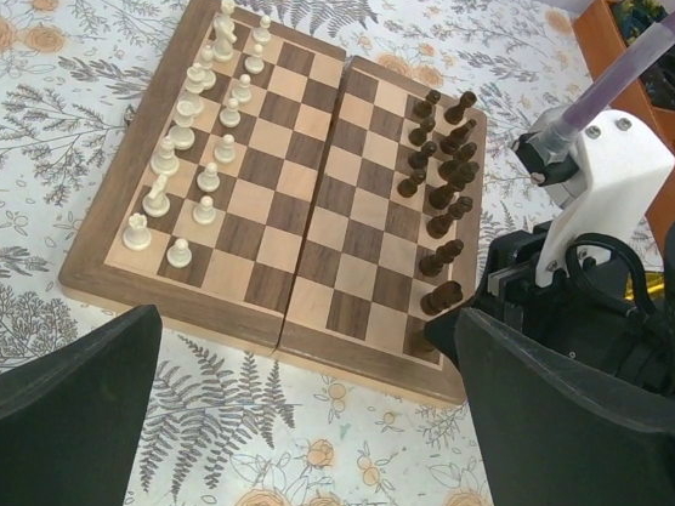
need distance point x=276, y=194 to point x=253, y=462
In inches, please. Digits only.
7.4

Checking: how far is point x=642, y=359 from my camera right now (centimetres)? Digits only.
20.9

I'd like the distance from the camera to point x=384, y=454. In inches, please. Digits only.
14.3

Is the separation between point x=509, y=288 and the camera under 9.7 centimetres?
No

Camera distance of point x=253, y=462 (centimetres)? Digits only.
33.1

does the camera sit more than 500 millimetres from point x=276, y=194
No

